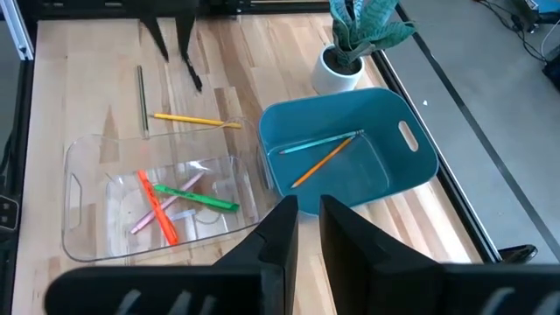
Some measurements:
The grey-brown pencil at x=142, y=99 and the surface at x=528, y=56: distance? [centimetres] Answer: 317.8 centimetres
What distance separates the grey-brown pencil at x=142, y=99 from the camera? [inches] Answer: 21.4 inches
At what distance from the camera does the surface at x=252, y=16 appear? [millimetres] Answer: 711 millimetres
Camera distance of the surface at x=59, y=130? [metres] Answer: 0.481 metres
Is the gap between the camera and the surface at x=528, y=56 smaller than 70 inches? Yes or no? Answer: No
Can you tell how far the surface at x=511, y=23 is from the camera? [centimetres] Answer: 266.2 centimetres
